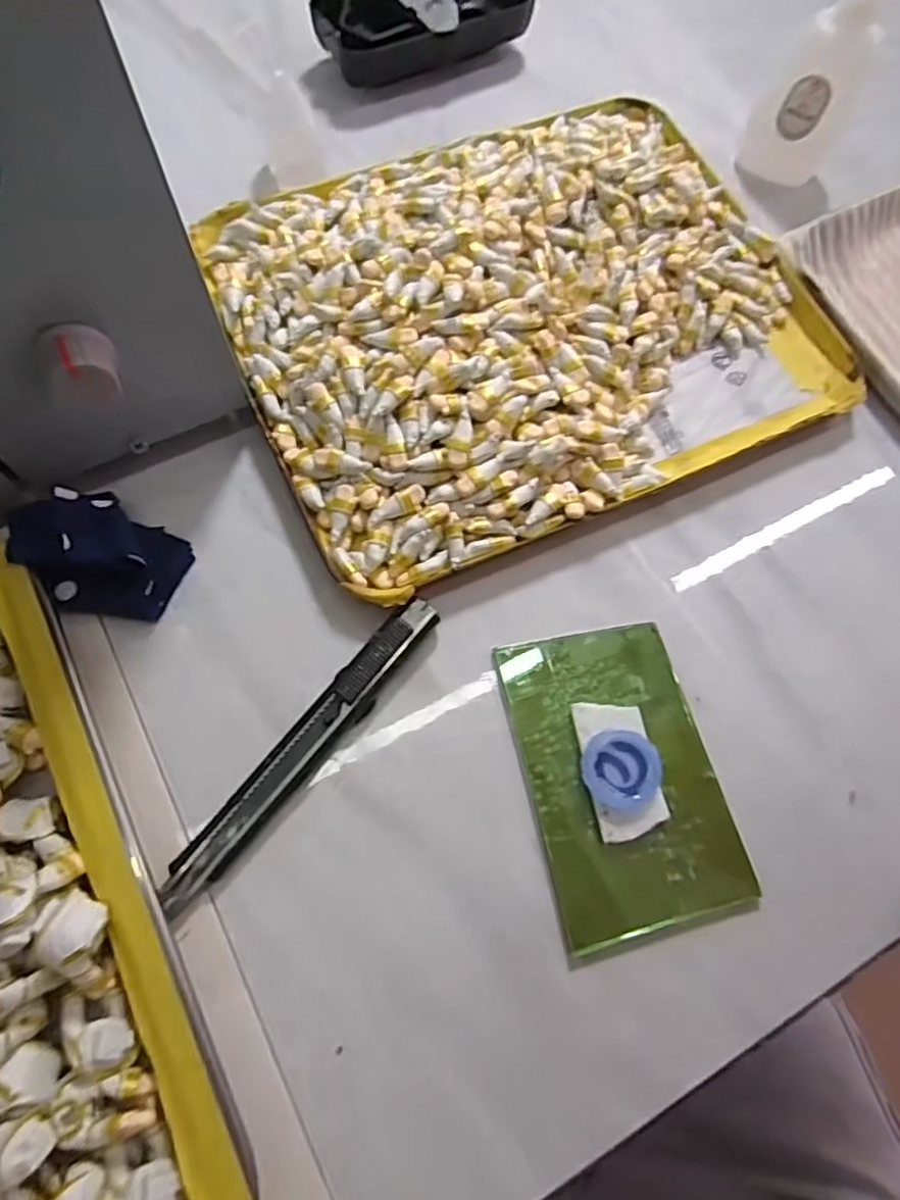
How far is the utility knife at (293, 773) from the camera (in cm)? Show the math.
Edge pixels: (431, 606), (163, 913)
Real size parallel to the image plane ≈ 14.3 cm
Size in pixels = √((431 - 163)² + (913 - 606)²) = 408 px
Focal length ≈ 660 px
Depth = focal length × real size / size in pixels = 660 × 14.3 / 408 = 23.1 cm
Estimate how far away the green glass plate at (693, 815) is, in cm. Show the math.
Edge pixels: (589, 631), (666, 929)
Real size parallel to the image plane ≈ 10.9 cm
Size in pixels = √((666 - 589)² + (929 - 631)²) = 308 px
Depth = focal length × real size / size in pixels = 660 × 10.9 / 308 = 23.4 cm
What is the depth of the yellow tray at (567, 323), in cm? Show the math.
Edge pixels: (279, 465), (783, 249)
Real size parallel to the image plane ≈ 23.4 cm
Size in pixels = √((783 - 279)² + (465 - 249)²) = 548 px
Depth = focal length × real size / size in pixels = 660 × 23.4 / 548 = 28.2 cm
